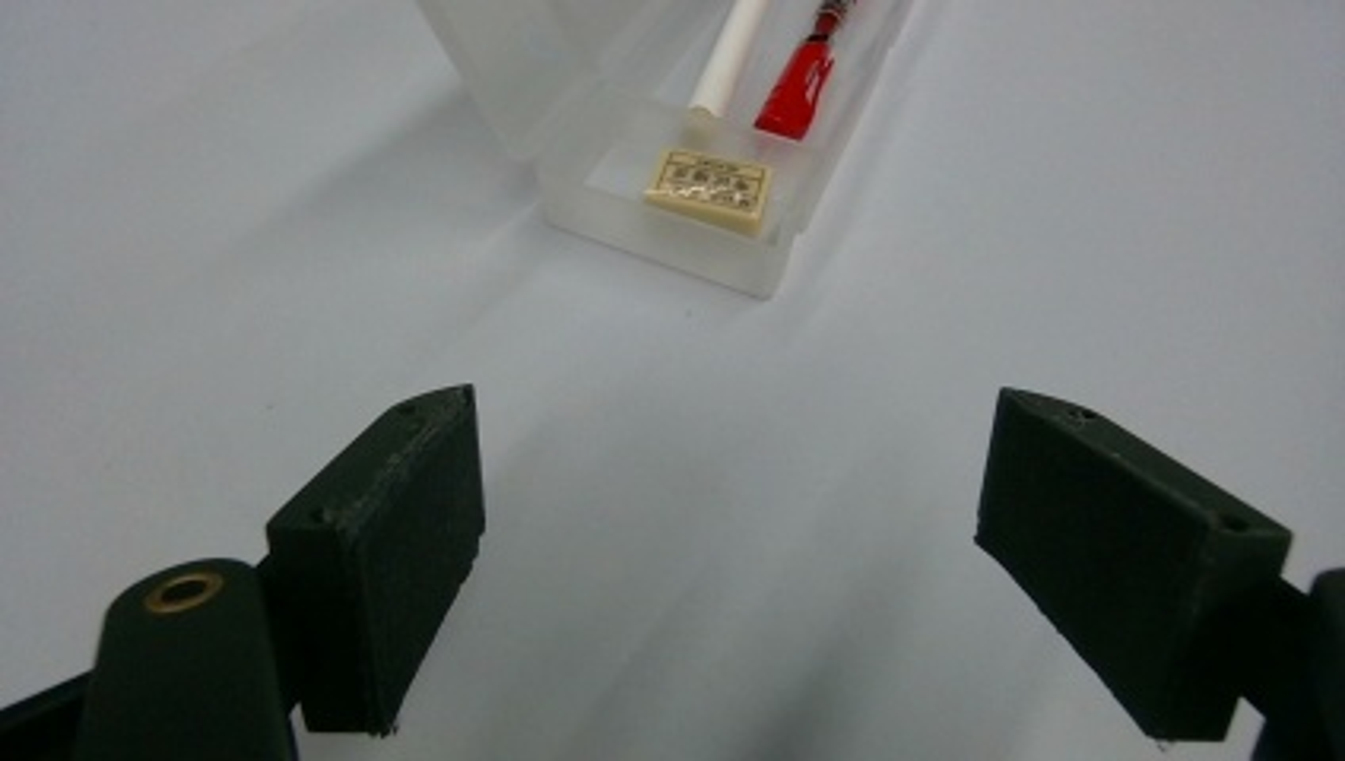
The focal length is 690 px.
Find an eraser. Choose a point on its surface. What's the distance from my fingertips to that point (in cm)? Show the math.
Where the fingertips would meet: at (731, 426), depth ≈ 11.4 cm
Eraser: at (712, 179), depth ≈ 19.6 cm
Ahead = object depth - fingertip depth = 19.6 - 11.4 = 8.2 cm
Right of the fingertips ≈ 0.2 cm
Down from the fingertips ≈ -6.5 cm
Straight-line distance = √(ahead² + right² + down²) = √(8.2² + 0.2² + (-6.5)²) = 10.5 cm
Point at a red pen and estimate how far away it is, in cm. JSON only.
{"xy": [804, 80], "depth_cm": 22.5}
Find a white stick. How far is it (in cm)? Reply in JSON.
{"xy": [740, 55], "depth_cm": 23.6}
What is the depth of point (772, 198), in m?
0.193
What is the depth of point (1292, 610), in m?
0.064
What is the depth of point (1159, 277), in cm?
19.5
